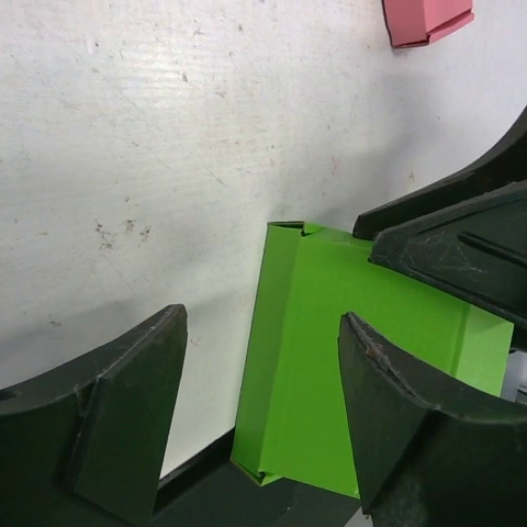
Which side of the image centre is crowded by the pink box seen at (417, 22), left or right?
right

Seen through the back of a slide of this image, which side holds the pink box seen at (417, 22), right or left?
left

